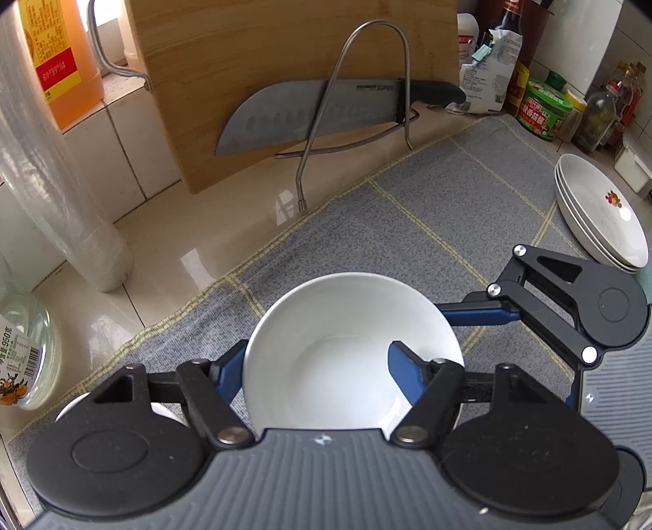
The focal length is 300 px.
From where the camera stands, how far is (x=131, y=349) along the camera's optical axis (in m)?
0.173

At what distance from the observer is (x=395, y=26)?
6.36 inches

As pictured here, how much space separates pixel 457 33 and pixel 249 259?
13.99 inches

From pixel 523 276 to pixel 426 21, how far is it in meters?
0.273

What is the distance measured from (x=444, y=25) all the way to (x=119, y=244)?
0.388 metres

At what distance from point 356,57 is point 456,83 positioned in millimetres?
191

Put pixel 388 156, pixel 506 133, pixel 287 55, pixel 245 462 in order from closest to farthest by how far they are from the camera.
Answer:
pixel 245 462
pixel 287 55
pixel 388 156
pixel 506 133

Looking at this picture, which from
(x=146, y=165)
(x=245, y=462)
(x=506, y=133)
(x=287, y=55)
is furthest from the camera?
(x=506, y=133)

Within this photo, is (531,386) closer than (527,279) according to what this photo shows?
Yes

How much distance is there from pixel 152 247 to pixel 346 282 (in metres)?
0.167

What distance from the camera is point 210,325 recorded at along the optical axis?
0.610ft

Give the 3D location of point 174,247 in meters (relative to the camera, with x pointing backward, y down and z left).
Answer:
(-0.221, -0.021, 0.118)

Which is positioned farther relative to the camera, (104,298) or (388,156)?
(388,156)

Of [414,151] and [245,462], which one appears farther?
[414,151]

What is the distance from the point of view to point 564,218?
0.265m

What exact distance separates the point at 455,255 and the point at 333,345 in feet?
0.454

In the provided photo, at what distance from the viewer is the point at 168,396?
3.35 inches

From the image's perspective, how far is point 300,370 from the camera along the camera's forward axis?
151 mm

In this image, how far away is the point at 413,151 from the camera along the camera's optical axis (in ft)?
0.971

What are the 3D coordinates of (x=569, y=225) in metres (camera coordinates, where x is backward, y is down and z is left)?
(-0.256, -0.055, -0.278)

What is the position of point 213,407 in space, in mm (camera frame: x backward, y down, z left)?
(-71, 35, 29)

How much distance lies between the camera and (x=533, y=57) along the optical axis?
0.372 m

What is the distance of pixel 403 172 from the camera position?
27.7cm
